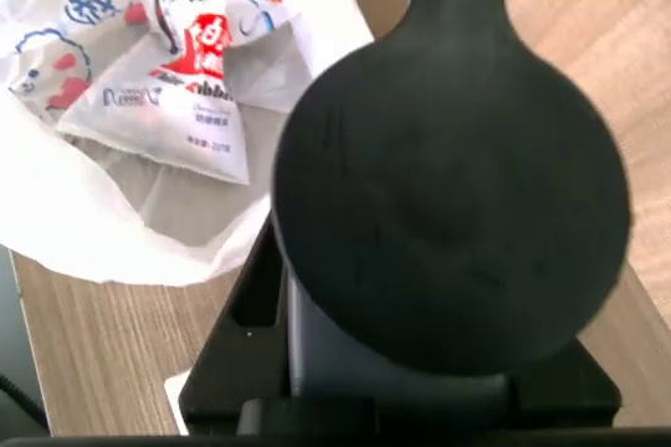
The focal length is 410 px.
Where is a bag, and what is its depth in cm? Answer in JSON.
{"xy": [116, 217], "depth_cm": 23.9}
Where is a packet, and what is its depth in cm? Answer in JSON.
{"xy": [157, 109], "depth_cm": 27.5}
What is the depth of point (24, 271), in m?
0.272
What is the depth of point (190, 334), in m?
0.281
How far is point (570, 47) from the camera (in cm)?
35.9
